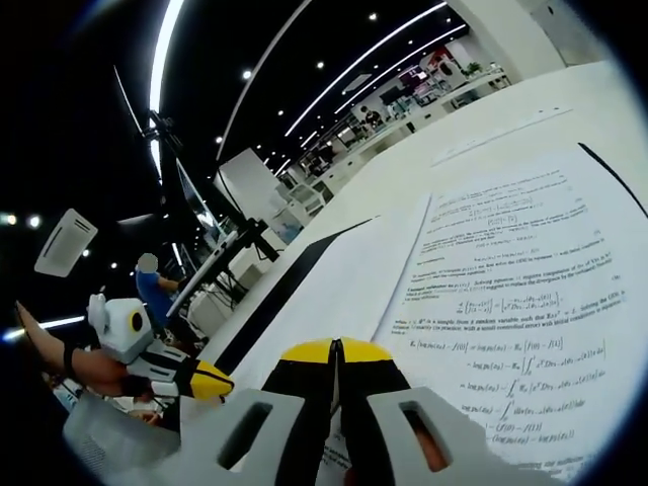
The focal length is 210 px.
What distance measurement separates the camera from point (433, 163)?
334 mm

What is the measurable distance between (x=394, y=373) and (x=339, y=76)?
225.21 inches

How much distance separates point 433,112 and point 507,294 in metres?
2.248

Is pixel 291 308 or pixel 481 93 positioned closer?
pixel 291 308

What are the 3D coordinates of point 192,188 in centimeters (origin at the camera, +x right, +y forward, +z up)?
(-32.6, 41.3, 13.9)

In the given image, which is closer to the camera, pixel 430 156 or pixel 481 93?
pixel 430 156

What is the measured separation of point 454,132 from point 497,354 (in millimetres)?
532

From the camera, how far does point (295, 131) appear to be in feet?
16.664

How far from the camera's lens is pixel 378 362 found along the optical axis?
80 millimetres

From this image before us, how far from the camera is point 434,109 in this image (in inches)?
62.89

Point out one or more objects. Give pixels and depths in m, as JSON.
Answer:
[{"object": "printed page", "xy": [507, 303], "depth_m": 0.075}]

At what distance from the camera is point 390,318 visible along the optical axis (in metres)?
0.131

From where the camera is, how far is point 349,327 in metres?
0.154

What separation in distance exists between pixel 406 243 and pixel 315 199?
3.106 metres

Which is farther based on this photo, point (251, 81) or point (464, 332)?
point (251, 81)

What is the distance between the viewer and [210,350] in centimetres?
36.4

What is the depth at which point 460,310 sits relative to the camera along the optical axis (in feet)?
0.315

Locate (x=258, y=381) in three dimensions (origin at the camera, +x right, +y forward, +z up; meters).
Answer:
(-0.071, 0.171, -0.130)
